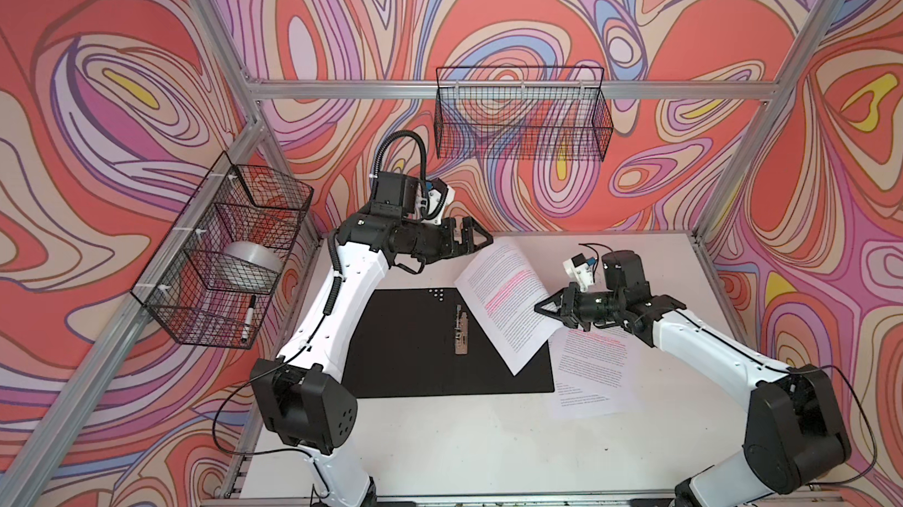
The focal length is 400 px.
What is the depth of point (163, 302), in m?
0.648
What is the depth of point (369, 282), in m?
0.544
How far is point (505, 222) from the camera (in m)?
1.260
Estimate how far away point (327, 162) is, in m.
1.080
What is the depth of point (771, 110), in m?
0.953
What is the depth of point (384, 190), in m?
0.618
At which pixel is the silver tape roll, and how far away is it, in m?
(252, 267), 0.714 m
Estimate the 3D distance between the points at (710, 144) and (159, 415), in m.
1.333
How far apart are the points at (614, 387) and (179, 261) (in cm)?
88.8
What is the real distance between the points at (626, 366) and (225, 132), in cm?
103.1
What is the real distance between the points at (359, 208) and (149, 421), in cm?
71.6
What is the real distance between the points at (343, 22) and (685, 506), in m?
1.110
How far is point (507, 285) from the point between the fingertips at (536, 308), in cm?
9.4
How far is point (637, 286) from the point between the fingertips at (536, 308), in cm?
22.0
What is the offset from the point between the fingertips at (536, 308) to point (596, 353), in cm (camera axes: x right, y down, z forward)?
16.1, 12.2, 14.3
